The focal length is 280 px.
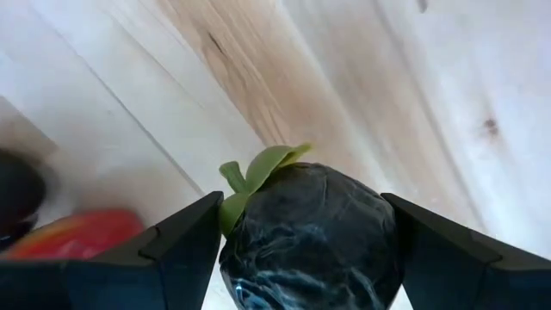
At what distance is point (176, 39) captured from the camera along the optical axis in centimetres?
12.3

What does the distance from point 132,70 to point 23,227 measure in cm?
8.9

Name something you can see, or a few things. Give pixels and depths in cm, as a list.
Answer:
- dark purple plum (310, 227): 7.7 cm

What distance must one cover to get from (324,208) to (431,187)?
10.5 centimetres

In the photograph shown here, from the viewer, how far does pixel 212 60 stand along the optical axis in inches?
4.99

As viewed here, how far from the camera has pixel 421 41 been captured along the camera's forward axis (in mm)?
124

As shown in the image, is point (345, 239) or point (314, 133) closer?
point (345, 239)

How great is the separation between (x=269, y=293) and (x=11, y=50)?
15.2 centimetres

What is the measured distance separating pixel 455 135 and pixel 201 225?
13.4cm

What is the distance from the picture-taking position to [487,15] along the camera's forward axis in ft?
0.396

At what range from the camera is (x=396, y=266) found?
0.080 m

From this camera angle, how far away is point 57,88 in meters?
0.131

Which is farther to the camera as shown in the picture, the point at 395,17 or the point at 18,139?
the point at 18,139

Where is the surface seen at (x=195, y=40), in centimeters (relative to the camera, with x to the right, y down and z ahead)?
(-3.6, -5.1, 12.3)

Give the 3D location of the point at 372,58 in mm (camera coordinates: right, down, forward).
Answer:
(44, -44, 127)

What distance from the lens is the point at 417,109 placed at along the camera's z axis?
137 millimetres

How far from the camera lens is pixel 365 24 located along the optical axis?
121 millimetres

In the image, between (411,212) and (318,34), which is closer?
(411,212)
